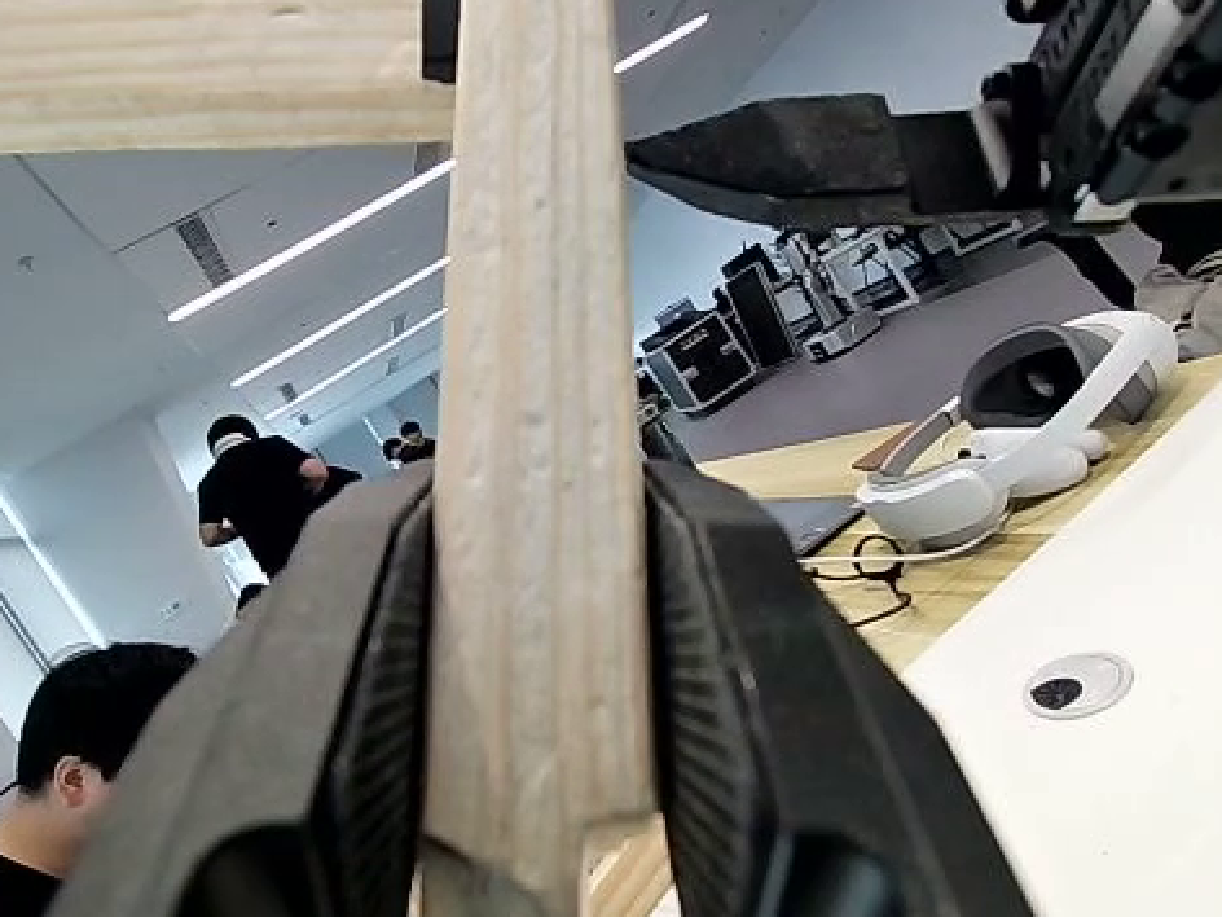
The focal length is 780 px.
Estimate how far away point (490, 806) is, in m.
0.069
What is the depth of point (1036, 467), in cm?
66.9
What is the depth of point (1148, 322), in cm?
71.5
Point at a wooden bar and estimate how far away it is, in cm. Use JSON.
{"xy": [537, 770], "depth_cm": 6.9}
